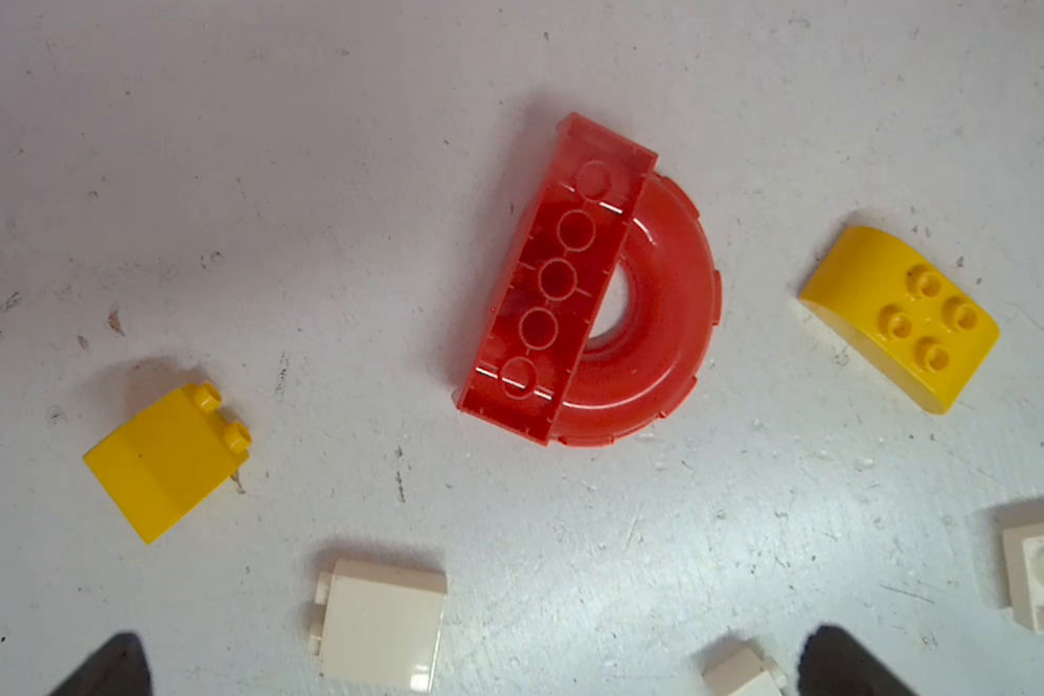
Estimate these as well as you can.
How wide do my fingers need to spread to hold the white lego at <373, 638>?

Roughly 3.9 cm.

